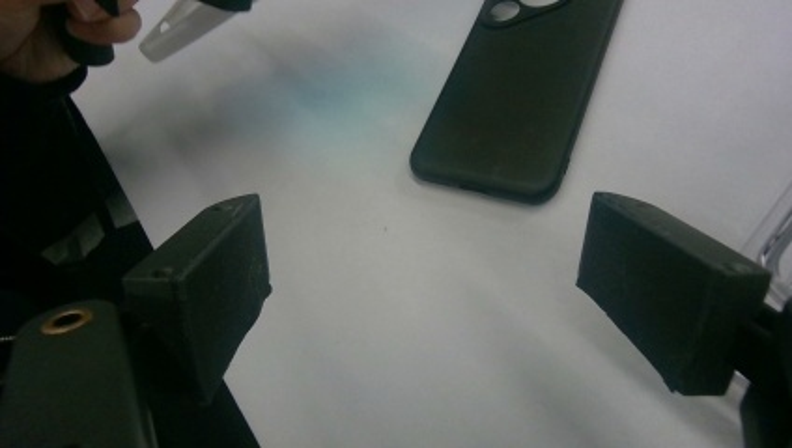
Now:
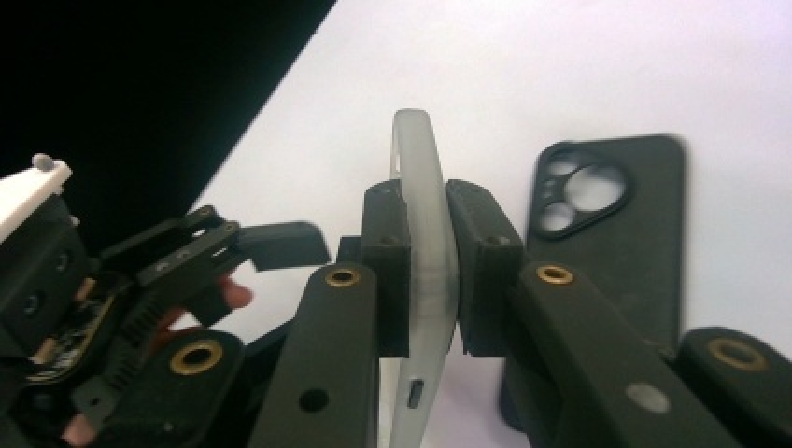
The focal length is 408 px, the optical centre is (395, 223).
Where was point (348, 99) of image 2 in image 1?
out of view
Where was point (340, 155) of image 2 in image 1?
out of view
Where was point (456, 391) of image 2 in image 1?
[373, 155]
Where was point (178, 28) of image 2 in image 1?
out of view
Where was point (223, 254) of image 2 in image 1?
out of view
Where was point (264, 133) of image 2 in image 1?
out of view
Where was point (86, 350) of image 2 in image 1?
out of view
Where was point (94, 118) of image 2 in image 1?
out of view
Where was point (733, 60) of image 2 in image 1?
out of view
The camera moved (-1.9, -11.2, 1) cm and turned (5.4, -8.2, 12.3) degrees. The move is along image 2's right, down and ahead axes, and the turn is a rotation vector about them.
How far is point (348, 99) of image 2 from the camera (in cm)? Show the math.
In image 1: out of view, so can't triangulate
Estimated depth ~ 41.4 cm
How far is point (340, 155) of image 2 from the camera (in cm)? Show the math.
In image 1: out of view, so can't triangulate
Estimated depth ~ 38.1 cm
